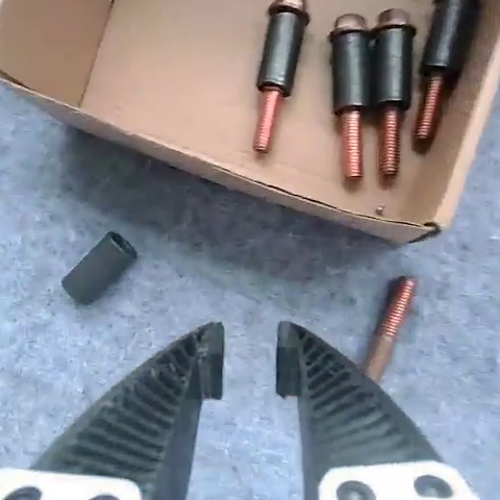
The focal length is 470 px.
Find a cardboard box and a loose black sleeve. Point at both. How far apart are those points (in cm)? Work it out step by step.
Cardboard box: pixel (51, 46), depth ≈ 21.7 cm
Loose black sleeve: pixel (99, 267), depth ≈ 23.0 cm
Offset in the image plane ≈ 10.3 cm
Depth offset = 23.0 - 21.7 = 1.3 cm
Total distance = sqrt(offset in the image plane^2 + depth offset^2) = sqrt(10.3^2 + 1.3^2) = 10.4 cm
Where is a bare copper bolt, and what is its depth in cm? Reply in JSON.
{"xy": [394, 317], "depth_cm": 21.5}
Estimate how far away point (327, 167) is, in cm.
23.1
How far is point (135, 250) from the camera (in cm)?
24.4
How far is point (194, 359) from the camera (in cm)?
11.2
